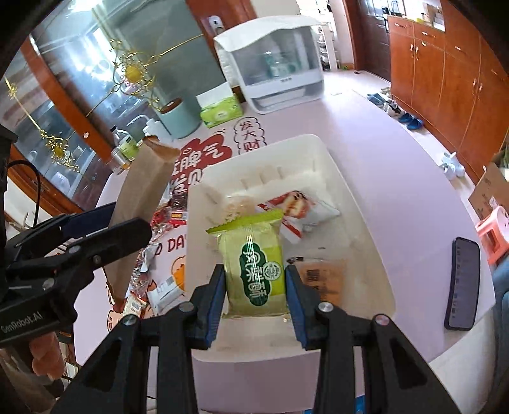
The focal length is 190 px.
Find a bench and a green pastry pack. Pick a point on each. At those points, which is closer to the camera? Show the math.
Bench: at (413, 165), depth ≈ 30.3 cm
Green pastry pack: at (252, 264), depth ≈ 11.0 cm
Comparison: 11.0 < 30.3
Answer: green pastry pack
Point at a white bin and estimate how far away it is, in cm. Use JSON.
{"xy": [339, 233], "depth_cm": 29.1}
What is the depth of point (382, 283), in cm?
17.7
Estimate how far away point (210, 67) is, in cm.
54.3
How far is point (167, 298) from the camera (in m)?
0.317
